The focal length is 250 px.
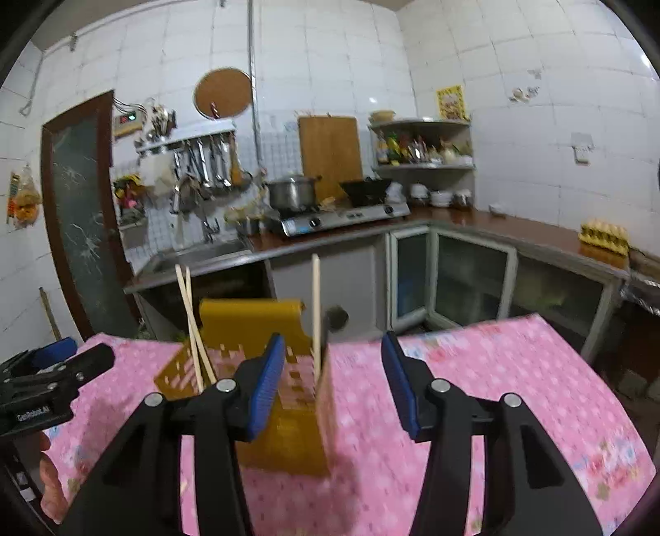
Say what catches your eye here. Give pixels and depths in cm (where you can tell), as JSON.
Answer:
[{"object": "egg tray", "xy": [604, 237]}, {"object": "cutting board", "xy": [330, 155], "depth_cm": 154.0}, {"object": "pot", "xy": [291, 192], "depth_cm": 116.8}, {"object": "gas stove", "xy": [342, 217], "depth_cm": 116.7}]

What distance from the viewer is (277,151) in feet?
4.621

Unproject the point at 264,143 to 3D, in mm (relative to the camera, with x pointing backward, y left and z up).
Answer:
(-1360, 398, 770)

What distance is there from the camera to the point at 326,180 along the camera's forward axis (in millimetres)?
1576

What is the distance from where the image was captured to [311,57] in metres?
1.283

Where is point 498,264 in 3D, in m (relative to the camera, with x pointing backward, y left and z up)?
(-0.985, -0.768, 0.031)

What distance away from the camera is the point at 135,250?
118.8 cm

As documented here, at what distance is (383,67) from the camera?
1512 mm

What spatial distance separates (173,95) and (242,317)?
1.579 metres

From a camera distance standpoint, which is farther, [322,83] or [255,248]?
[322,83]

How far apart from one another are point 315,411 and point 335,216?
1058 millimetres

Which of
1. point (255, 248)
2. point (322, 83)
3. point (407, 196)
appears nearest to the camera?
point (255, 248)

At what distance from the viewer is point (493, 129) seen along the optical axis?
1216 millimetres

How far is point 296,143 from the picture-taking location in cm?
144.5

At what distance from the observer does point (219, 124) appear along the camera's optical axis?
1.165 meters

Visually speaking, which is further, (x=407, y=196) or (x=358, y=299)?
(x=407, y=196)

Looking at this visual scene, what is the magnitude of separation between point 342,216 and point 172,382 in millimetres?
1060

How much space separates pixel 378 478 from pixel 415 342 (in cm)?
23.4
